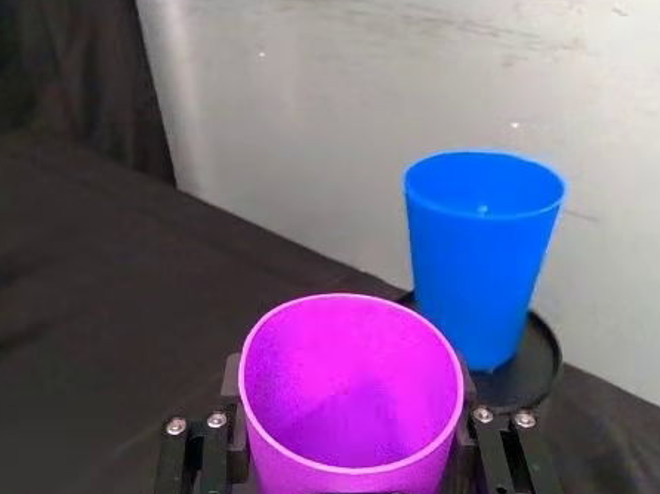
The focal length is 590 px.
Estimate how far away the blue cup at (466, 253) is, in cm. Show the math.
Real size ≈ 5.2 cm
Edge pixels: (410, 237), (537, 275)
Size in the image = √((537 − 410)² + (275 − 237)²) = 133 px
Distance from the camera = focal length × real size / size in the image = 590 × 5.2 / 133 = 23.1 cm
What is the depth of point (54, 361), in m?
0.402
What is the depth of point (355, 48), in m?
0.760
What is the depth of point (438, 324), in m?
0.247
